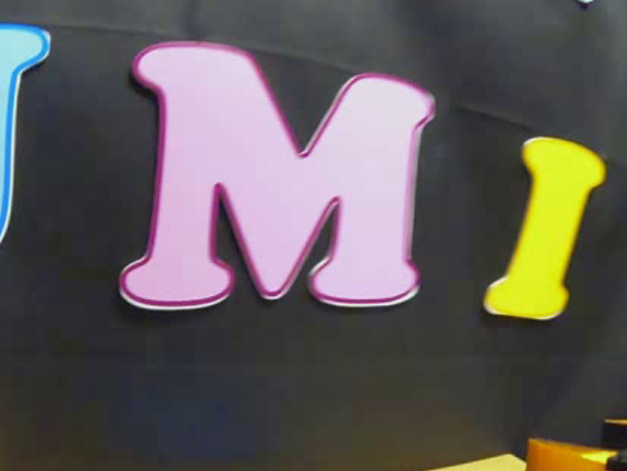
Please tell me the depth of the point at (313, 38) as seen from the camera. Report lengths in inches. 21 in.
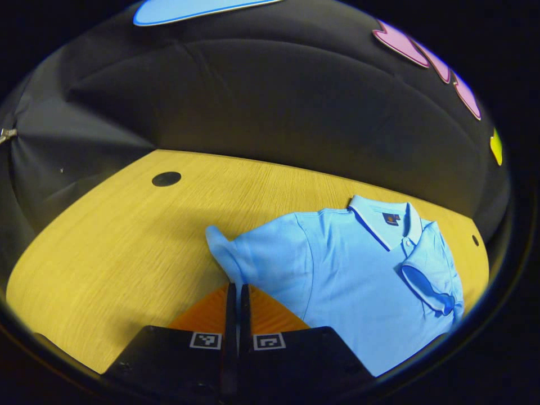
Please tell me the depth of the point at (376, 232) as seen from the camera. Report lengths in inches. 9 in.
